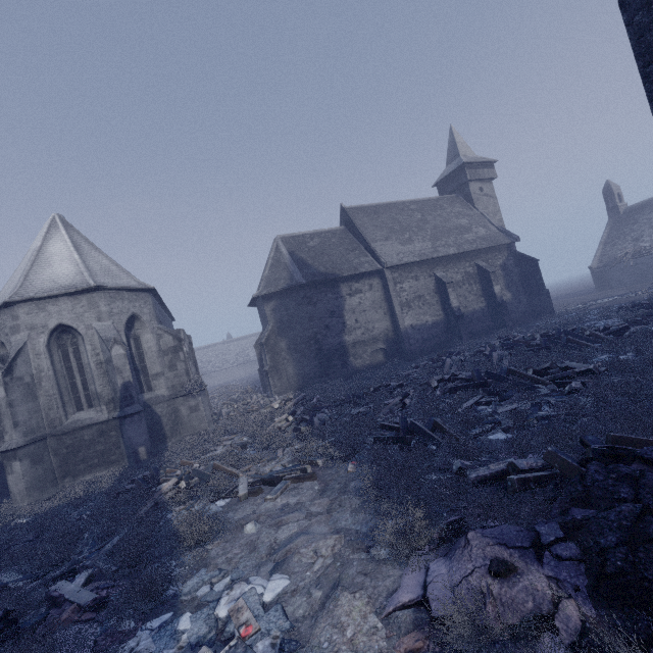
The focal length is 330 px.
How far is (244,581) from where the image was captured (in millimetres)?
4688

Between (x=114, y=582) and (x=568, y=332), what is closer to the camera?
(x=114, y=582)

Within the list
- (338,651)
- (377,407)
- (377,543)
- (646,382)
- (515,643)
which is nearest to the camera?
(515,643)

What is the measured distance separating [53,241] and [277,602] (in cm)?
1718

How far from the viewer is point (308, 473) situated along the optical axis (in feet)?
24.7

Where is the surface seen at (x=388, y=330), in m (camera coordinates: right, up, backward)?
(4.49, -0.26, -23.77)

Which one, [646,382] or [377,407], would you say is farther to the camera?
[377,407]

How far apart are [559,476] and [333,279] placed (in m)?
19.2

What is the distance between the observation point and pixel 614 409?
621 cm

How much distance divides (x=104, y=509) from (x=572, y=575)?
966cm

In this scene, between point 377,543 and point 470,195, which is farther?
point 470,195

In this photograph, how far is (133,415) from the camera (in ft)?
40.7

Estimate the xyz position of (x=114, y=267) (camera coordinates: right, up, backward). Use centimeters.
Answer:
(-1004, 278, -1548)

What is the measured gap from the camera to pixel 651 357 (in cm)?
873

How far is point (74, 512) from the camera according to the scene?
30.5ft

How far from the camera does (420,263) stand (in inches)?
968

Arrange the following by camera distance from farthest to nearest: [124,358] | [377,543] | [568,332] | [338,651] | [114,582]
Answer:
1. [568,332]
2. [124,358]
3. [114,582]
4. [377,543]
5. [338,651]

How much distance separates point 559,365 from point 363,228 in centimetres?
1935

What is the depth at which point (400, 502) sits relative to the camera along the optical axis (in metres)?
5.24

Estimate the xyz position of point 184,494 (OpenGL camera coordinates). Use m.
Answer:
(-3.53, -4.16, -8.10)

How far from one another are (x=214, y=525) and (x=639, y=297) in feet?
104

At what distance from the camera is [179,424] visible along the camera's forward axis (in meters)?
15.4

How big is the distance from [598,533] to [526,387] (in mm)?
7066
